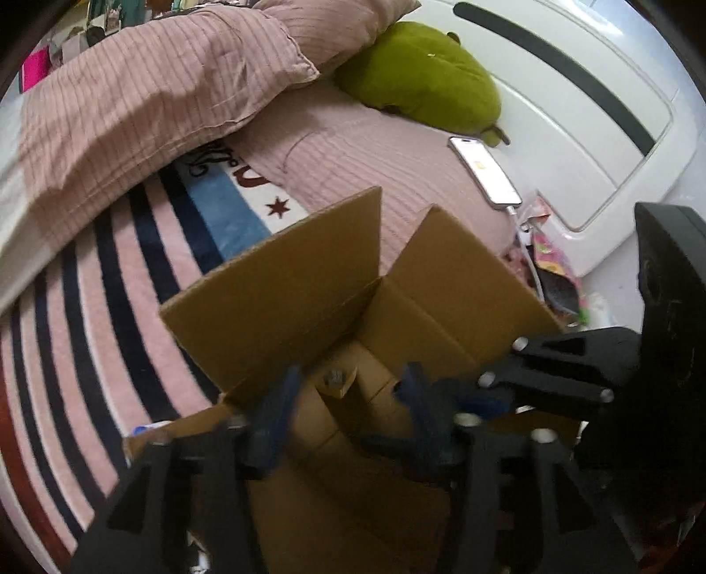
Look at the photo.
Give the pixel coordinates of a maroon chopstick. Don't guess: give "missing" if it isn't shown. missing
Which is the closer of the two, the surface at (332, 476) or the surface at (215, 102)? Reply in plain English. Weighing the surface at (332, 476) against the surface at (215, 102) for camera distance, the nearer is the surface at (332, 476).
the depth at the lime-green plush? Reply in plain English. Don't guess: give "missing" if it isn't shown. The lime-green plush lies at roughly 0.34 m from the camera.
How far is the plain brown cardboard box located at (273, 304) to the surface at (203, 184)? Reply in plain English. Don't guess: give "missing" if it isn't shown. A string stretched from the plain brown cardboard box located at (273, 304) to the surface at (203, 184) would measure 0.33 m.
